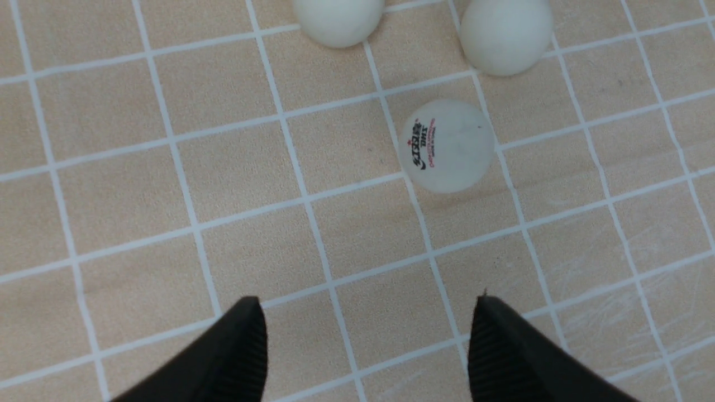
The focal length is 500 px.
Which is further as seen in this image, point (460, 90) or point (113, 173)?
point (460, 90)

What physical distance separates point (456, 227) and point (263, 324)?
0.136 m

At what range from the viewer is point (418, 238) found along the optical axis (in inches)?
8.82

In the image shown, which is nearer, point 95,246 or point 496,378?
point 496,378

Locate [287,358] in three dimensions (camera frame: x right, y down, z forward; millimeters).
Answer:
(-29, 61, 206)

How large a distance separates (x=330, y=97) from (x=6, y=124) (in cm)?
13.1

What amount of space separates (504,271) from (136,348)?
0.518ft

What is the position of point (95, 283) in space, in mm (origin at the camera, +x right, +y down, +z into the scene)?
(-103, 30, 197)

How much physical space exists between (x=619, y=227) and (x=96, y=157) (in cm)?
23.6

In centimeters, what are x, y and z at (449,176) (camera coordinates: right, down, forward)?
(3.5, -1.3, 19.9)

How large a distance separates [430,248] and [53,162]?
15.9 cm

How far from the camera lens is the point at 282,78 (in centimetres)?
22.5

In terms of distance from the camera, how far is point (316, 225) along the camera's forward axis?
0.710 feet

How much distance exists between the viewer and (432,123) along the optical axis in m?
0.197

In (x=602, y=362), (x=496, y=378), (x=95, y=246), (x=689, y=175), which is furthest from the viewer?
(x=689, y=175)

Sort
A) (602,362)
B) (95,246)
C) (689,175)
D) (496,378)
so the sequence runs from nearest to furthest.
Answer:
1. (496,378)
2. (95,246)
3. (602,362)
4. (689,175)

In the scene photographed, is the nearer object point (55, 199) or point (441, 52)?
point (55, 199)

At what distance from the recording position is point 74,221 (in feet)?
0.654

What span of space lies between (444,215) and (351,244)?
4.5cm

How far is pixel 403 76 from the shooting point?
235mm

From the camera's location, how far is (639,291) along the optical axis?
0.786 feet

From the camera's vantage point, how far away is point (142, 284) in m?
0.200

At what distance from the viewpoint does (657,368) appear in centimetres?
23.5
